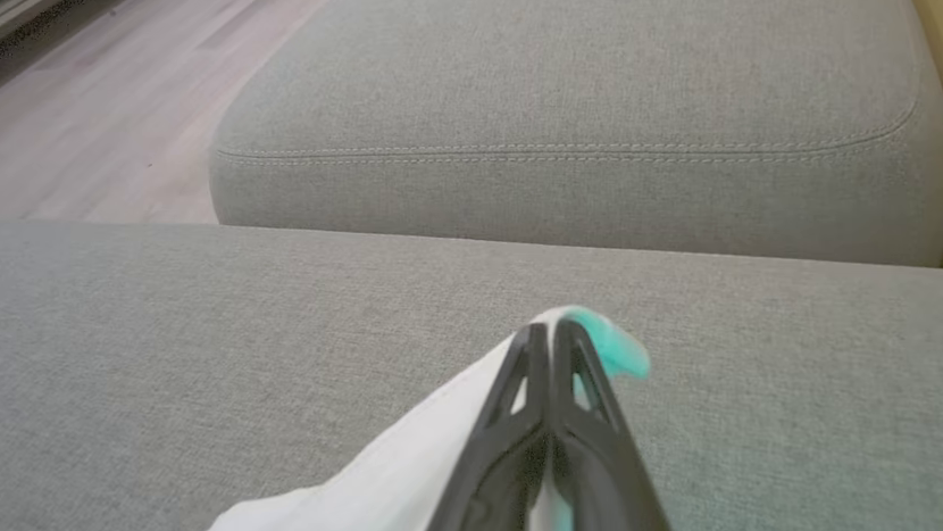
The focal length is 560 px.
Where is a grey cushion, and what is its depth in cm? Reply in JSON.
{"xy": [611, 66], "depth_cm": 36.2}
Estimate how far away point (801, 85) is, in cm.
32.9
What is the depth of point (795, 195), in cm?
32.3
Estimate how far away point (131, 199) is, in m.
1.09
